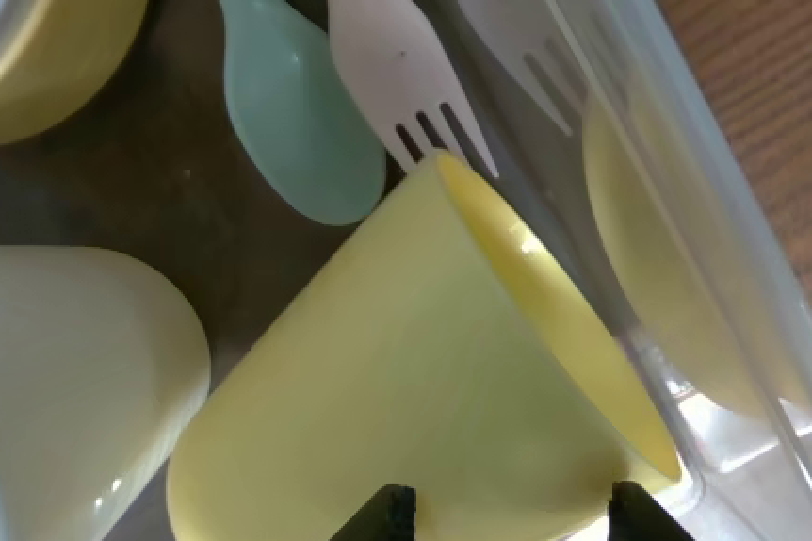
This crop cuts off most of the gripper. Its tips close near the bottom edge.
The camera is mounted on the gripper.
Prompt: Relative to my gripper, is the mint green spoon at column 309, row 140 on the left or the right? Reply in plain English.
Response: That's left.

Prompt: How far would the fingers have to move in a straight line to touch the pale yellow bowl at column 436, row 379? Reply in plain English.
Response: The pale yellow bowl at column 436, row 379 is 2.3 centimeters away.

Prompt: Along the approach direction, how far is the mint green spoon at column 309, row 140 past the fingertips? Reply in plain English.
Response: Estimated 7.8 centimeters.

